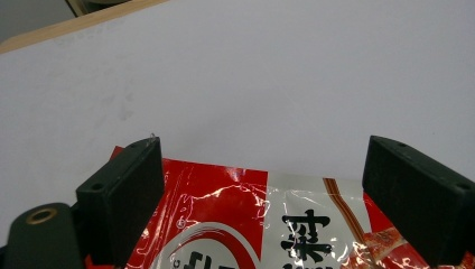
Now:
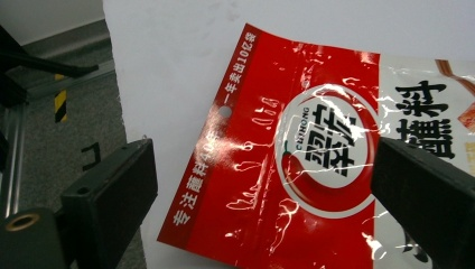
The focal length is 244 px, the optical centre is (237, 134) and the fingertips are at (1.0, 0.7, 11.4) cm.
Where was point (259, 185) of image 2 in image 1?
out of view
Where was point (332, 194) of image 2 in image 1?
out of view
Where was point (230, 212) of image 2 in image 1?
out of view
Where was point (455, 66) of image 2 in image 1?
[342, 186]
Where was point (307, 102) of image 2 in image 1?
[179, 251]
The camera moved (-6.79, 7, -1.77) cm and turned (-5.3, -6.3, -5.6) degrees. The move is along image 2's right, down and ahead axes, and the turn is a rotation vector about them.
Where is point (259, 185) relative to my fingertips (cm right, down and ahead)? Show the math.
Same point in image 1: out of view, so can't triangulate
Estimated depth ≈ 13.4 cm
Right of the camera = (x − centre x) × depth / focal length = (259 − 237) × 13.4 / 244 = 1.2 cm
Down from the camera = (y − centre y) × depth / focal length = (185 − 134) × 13.4 / 244 = 2.8 cm
From the fingertips = (right, down, depth) − fingertips = (1.2, 2.8, 13.4) − (1.0, 0.7, 11.4) = (0.2, 2.1, 2.0) cm
Between the fingers? no
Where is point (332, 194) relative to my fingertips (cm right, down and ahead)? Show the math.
Same point in image 1: out of view, so can't triangulate
Estimated depth ≈ 13.2 cm
Right of the camera = (x − centre x) × depth / focal length = (332 − 237) × 13.2 / 244 = 5.1 cm
Down from the camera = (y − centre y) × depth / focal length = (194 − 134) × 13.2 / 244 = 3.2 cm
From the fingertips = (right, down, depth) − fingertips = (5.1, 3.2, 13.2) − (1.0, 0.7, 11.4) = (4.1, 2.5, 1.8) cm
Between the fingers? no
